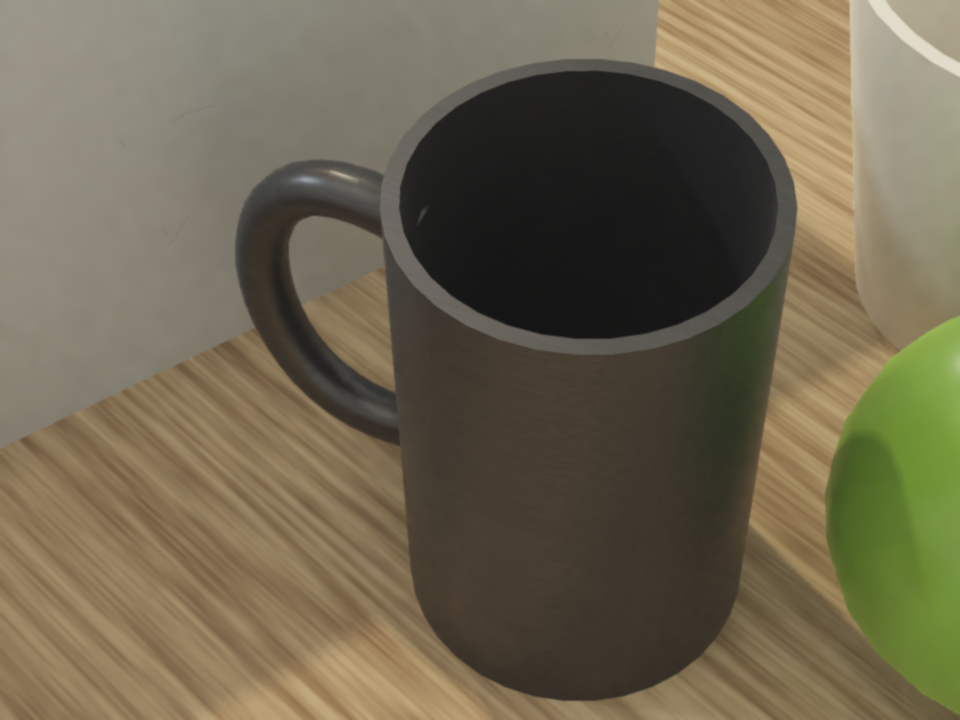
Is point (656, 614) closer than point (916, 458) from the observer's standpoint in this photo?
No

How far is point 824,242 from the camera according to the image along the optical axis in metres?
0.423

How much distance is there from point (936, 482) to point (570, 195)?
82 millimetres

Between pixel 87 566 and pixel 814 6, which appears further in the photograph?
pixel 814 6

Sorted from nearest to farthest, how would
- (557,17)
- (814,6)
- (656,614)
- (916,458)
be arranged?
(916,458) < (656,614) < (557,17) < (814,6)

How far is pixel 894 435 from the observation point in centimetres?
31.3

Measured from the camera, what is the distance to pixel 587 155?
0.326m

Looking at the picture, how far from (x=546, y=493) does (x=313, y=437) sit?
0.102 metres

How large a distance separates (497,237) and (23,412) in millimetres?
115

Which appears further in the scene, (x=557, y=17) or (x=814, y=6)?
(x=814, y=6)

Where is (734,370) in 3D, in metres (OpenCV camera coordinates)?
(0.039, 0.002, 0.287)

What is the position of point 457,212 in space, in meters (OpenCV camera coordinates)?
(-0.004, -0.026, 0.324)

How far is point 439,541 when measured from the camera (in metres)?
0.329

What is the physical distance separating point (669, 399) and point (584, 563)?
1.69 inches

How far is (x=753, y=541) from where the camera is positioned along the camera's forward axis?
1.215 ft

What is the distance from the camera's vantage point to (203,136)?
363 mm

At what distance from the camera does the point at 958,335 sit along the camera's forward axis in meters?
0.319

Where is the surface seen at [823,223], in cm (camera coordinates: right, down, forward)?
(7.9, -3.1, 42.7)

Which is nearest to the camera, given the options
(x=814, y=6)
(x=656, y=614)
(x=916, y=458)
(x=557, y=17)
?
(x=916, y=458)

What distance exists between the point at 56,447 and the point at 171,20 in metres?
0.100

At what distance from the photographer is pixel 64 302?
37.1 centimetres

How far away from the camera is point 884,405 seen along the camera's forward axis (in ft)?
1.046

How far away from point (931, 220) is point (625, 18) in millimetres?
89
